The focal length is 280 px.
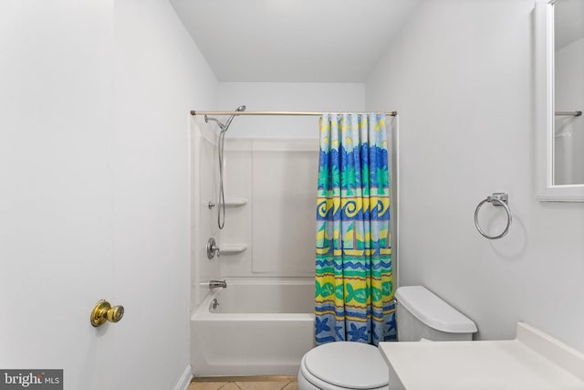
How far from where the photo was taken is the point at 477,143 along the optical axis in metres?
1.18

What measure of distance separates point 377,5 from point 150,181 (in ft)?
5.42

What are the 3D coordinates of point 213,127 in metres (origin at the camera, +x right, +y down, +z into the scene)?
(-0.70, -0.60, 2.52)

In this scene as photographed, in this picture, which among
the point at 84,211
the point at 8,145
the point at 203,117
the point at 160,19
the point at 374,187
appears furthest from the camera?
the point at 203,117

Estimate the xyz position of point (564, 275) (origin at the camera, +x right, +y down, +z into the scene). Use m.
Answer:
(0.78, 0.23, 0.81)

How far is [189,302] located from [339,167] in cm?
139

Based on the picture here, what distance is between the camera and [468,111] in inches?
48.8

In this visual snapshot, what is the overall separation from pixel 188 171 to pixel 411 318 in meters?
1.62

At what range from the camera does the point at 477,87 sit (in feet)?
3.85

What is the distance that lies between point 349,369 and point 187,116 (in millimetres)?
1795

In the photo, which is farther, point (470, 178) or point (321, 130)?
point (321, 130)

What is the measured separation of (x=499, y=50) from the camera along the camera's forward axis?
105 cm

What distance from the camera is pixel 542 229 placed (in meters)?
0.87

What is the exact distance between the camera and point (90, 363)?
76 cm

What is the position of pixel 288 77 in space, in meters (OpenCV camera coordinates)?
(-0.03, -1.14, 2.73)

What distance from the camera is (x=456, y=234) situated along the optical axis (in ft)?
4.36

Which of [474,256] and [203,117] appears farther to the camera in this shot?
[203,117]

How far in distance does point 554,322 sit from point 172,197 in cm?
177

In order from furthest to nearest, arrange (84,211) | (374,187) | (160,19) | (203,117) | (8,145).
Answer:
1. (203,117)
2. (374,187)
3. (160,19)
4. (84,211)
5. (8,145)

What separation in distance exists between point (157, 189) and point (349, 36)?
167cm

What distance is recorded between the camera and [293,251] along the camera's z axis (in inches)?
112

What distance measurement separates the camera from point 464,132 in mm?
1270

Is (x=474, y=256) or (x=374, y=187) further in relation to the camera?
(x=374, y=187)
